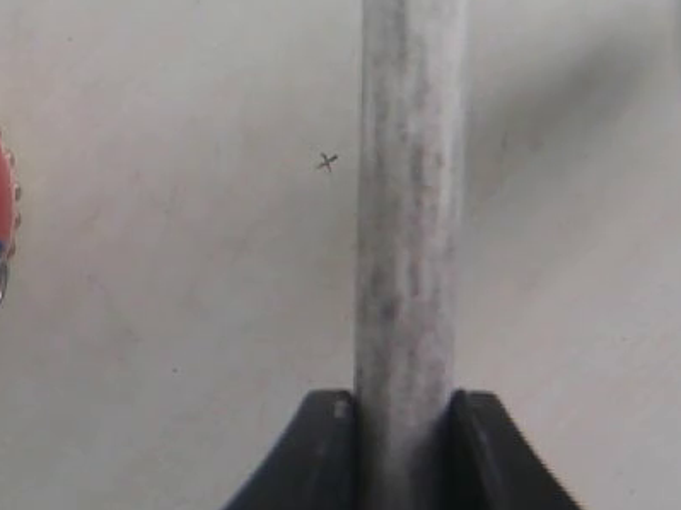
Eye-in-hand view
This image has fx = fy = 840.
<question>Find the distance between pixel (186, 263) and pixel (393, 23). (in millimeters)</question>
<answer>259 millimeters</answer>
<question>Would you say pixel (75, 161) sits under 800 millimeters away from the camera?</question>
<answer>yes</answer>
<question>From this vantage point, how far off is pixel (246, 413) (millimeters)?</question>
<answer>352 millimeters</answer>
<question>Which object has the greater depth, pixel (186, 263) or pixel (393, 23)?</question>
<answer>pixel (186, 263)</answer>
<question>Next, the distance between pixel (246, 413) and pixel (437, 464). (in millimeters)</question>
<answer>248 millimeters</answer>
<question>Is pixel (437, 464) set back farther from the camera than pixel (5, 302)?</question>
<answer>no</answer>
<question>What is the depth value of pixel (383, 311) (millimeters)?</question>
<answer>109 millimeters</answer>
